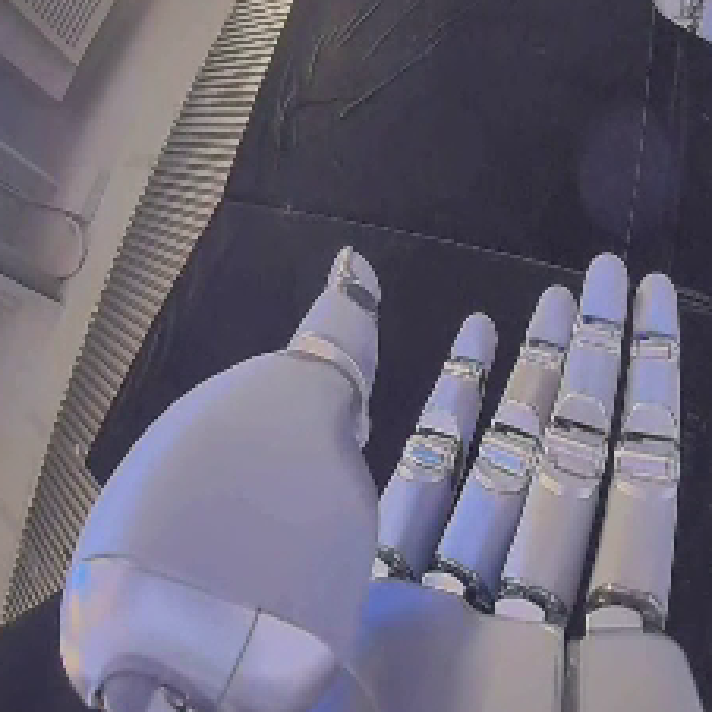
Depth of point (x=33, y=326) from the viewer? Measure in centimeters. Maybe 148.4 centimeters.
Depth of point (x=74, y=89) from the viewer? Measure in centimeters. Maybe 161.0 centimeters.
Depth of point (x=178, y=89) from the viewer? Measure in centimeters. Maybe 146.2 centimeters.
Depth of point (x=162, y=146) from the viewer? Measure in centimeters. Maybe 138.8 centimeters.
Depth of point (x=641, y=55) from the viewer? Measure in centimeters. Maybe 68.3 centimeters.
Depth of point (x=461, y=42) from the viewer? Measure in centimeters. Maybe 88.1 centimeters.
